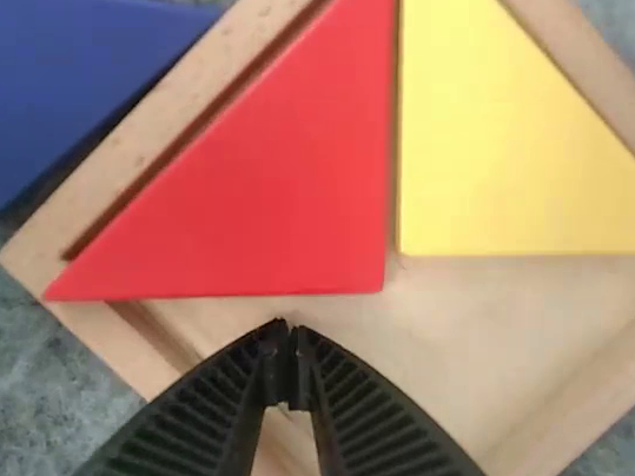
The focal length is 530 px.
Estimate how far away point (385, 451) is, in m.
0.09
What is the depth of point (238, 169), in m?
0.12
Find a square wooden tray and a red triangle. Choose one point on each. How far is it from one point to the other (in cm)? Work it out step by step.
Square wooden tray: pixel (526, 352), depth ≈ 13.5 cm
Red triangle: pixel (269, 206), depth ≈ 12.4 cm
Difference in the image plane ≈ 7.3 cm
Depth difference = 13.5 - 12.4 = 1.1 cm
Total distance = √(difference in the image plane² + depth difference²) = √(7.3² + 1.1²) = 7.4 cm
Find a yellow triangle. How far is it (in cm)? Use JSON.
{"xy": [513, 167], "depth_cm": 12.3}
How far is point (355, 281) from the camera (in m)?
0.13
